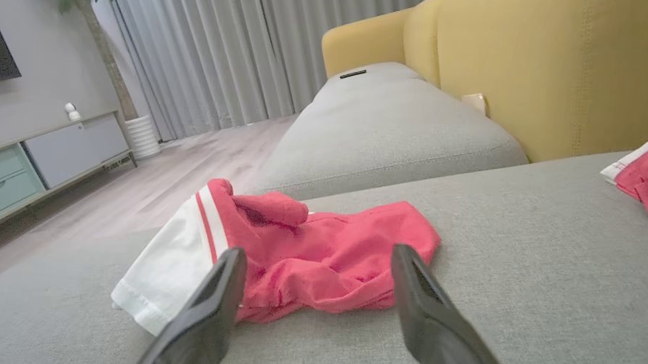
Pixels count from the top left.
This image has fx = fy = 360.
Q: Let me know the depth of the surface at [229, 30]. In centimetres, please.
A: 380.0 centimetres.
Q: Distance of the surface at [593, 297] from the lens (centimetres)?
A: 22.0 centimetres.
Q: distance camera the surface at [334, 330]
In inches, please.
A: 9.2 inches.
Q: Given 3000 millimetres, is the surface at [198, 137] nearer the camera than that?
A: No.
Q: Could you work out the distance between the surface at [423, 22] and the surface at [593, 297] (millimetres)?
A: 1808 millimetres.
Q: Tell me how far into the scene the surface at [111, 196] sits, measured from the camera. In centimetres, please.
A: 234.0 centimetres.
